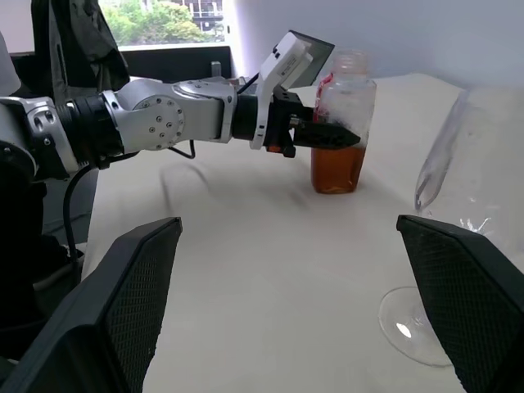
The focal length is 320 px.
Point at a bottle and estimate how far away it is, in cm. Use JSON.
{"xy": [346, 92], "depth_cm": 32.9}
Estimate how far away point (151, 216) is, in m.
0.387
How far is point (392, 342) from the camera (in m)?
0.244
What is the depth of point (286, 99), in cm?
33.7
